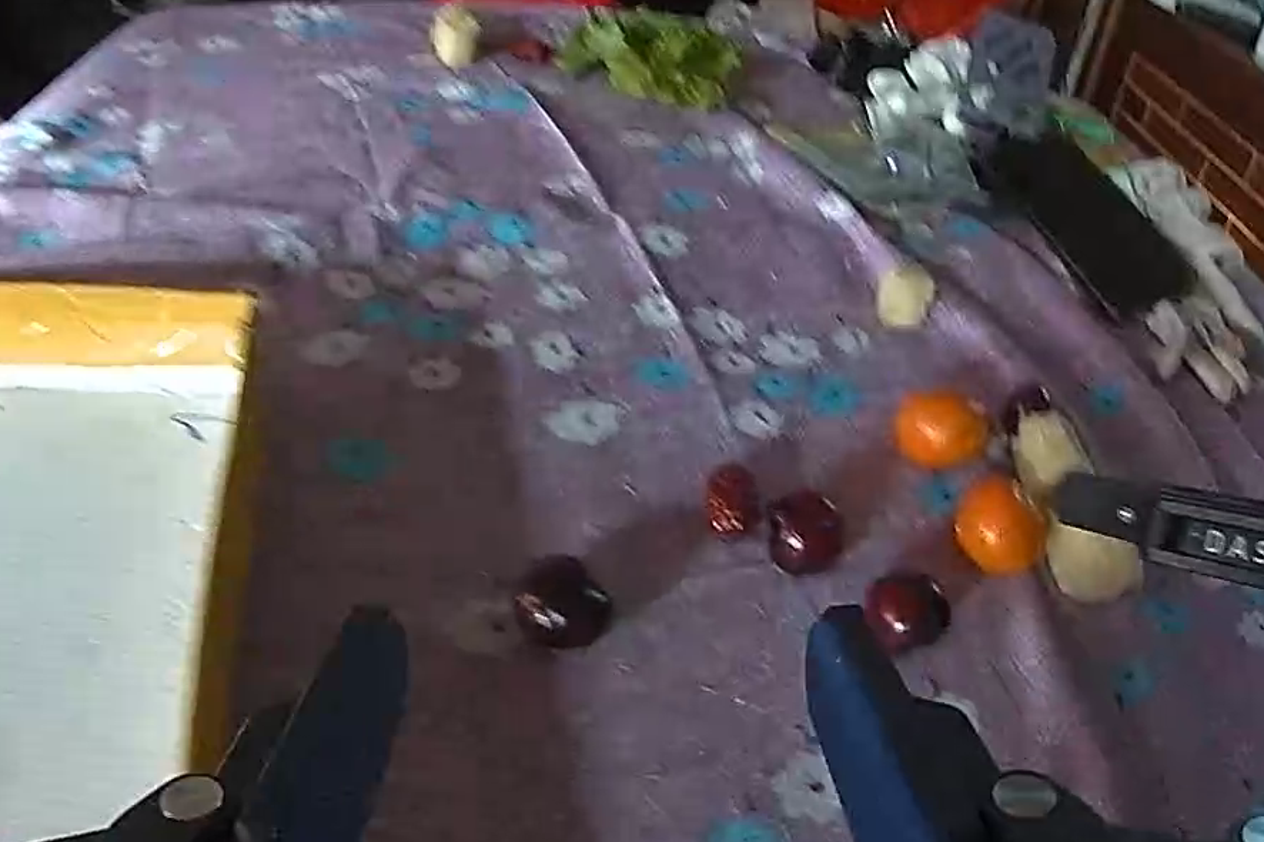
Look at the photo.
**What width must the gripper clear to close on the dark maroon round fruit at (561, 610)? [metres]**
A gripper closing on the dark maroon round fruit at (561, 610) needs an opening of about 0.024 metres.

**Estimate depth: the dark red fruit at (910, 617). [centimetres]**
In this image, the depth of the dark red fruit at (910, 617) is roughly 25.2 centimetres.

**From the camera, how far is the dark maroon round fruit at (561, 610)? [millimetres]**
The camera sees the dark maroon round fruit at (561, 610) at a depth of 239 millimetres.

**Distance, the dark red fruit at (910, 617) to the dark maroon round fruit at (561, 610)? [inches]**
The dark red fruit at (910, 617) and the dark maroon round fruit at (561, 610) sit about 4.2 inches from each other.

